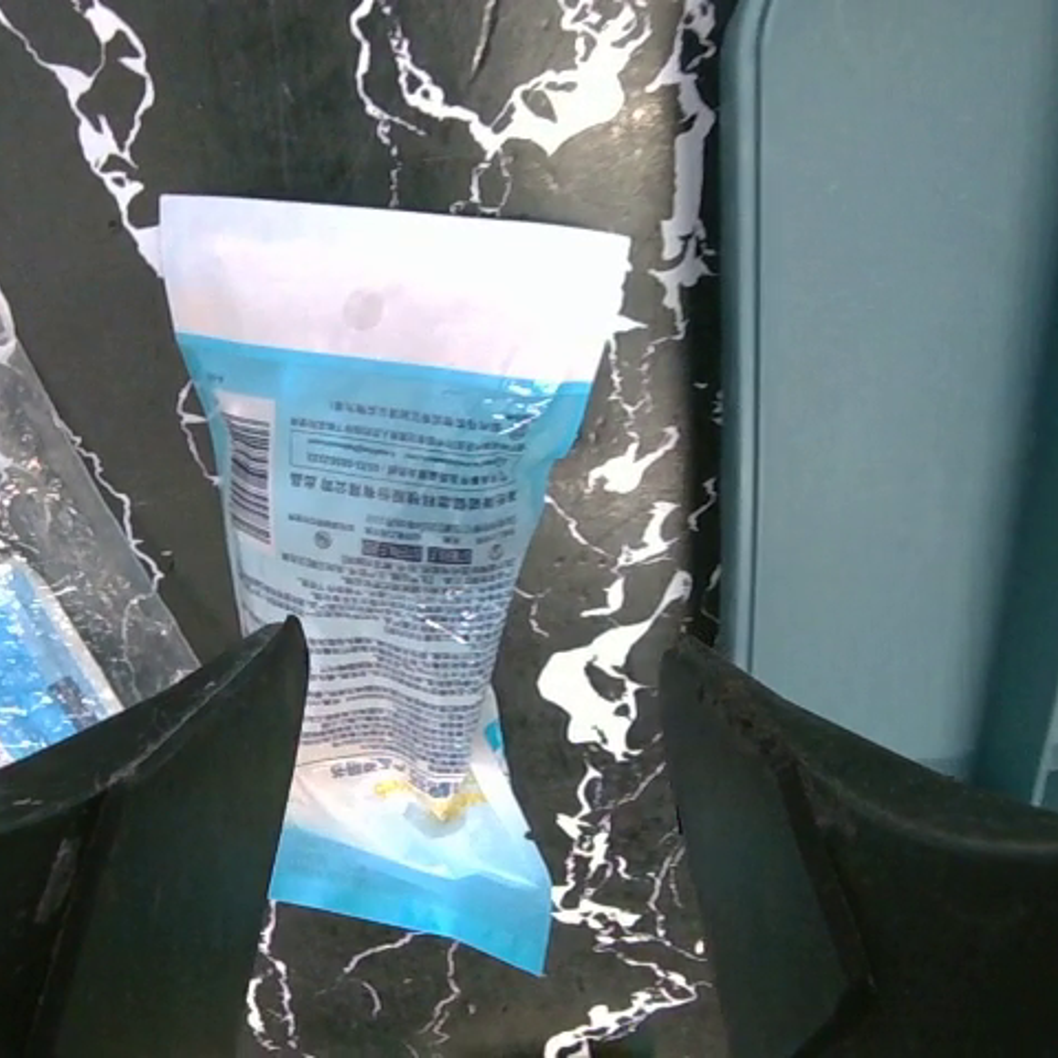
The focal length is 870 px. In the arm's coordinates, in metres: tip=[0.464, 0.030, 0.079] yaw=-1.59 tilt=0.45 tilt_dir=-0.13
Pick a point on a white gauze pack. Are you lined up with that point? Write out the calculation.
White gauze pack: at (395, 364)
Where the gripper would land: (473, 574)
Offset right in the picture ≈ -0.015 m
Offset up in the picture ≈ 0.042 m
Picture right, in the arm's axes = (cos(yaw), sin(yaw)) = (cos(-1.59), sin(-1.59)) = (-0.019, -1.000)
Picture up, in the arm's axes = (-sin(yaw), cos(yaw)) = (1.000, -0.019)
Move = offset right × picture right + offset up × picture up = -0.015 × (-0.019, -1.000) + 0.042 × (1.000, -0.019) = (0.042, 0.014) m
Goal = tip + move = (0.464, 0.030) + (0.042, 0.014) = (0.506, 0.044) m
Distance to move = √(0.042² + 0.014²) = 0.044 m
Lined up (within 0.02 m)? 0.044 ≥ 0.02, so no
